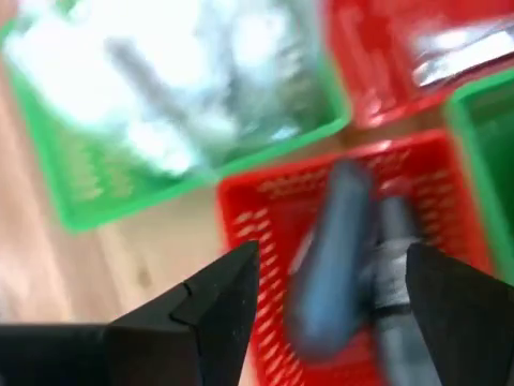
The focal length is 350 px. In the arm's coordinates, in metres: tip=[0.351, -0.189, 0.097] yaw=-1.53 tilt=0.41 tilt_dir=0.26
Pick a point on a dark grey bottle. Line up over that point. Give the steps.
Dark grey bottle: pixel (326, 267)
Where the gripper would land: (334, 242)
Error right in the image: about -0.003 m
Error up in the image: about -0.011 m
Image right, in the arm's axes = (cos(yaw), sin(yaw)) = (cos(-1.53), sin(-1.53)) = (0.041, -0.999)
Image up, in the arm's axes = (-sin(yaw), cos(yaw)) = (0.999, 0.041)
Move = error right * image right + error up * image up = -0.003 * (0.041, -0.999) + (-0.011) * (0.999, 0.041) = (-0.011, 0.003) m
New position = tip + move = (0.351, -0.189) + (-0.011, 0.003) = (0.340, -0.186) m
Distance to move = sqrt((-0.011)^2 + 0.003^2) = 0.011 m
Lined up before the move (within 0.02 m)? 0.011 < 0.02, so yes
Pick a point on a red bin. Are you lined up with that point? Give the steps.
Red bin: pixel (268, 198)
Where the gripper would land: (334, 242)
Error right in the image: about -0.037 m
Error up in the image: about 0.020 m
Image right, in the arm's axes = (cos(yaw), sin(yaw)) = (cos(-1.53), sin(-1.53)) = (0.041, -0.999)
Image up, in the arm's axes = (-sin(yaw), cos(yaw)) = (0.999, 0.041)
Move = error right * image right + error up * image up = -0.037 * (0.041, -0.999) + 0.020 * (0.999, 0.041) = (0.018, 0.038) m
New position = tip + move = (0.351, -0.189) + (0.018, 0.038) = (0.369, -0.151) m
Distance to move = sqrt(0.018^2 + 0.038^2) = 0.042 m
Lined up (within 0.02 m)? 0.042 >= 0.02, so no
